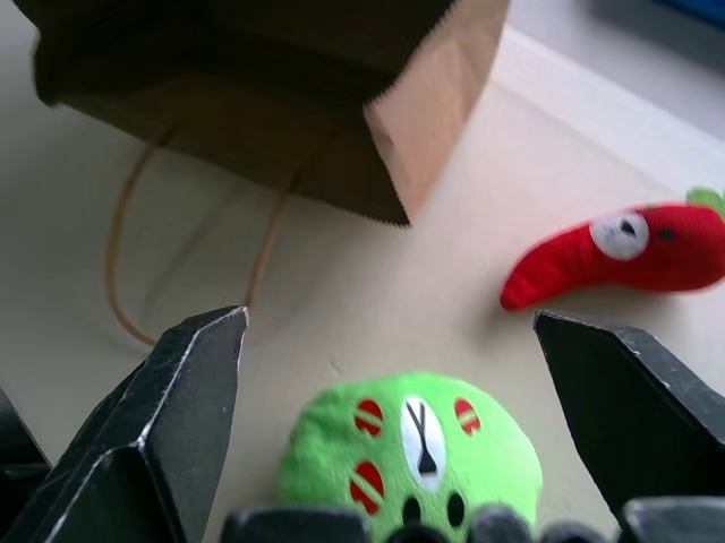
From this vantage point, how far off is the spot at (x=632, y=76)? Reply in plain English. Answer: About 291 mm.
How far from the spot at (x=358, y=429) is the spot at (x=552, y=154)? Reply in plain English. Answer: I'd say 203 mm.
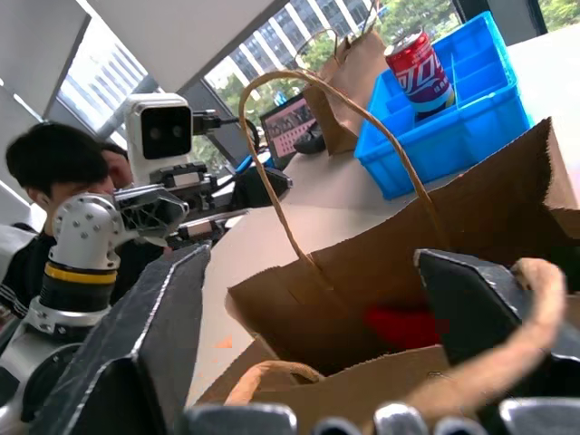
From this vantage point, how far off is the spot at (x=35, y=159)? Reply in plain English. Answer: About 811 mm.
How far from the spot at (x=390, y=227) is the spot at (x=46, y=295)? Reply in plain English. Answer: I'd say 286 mm.
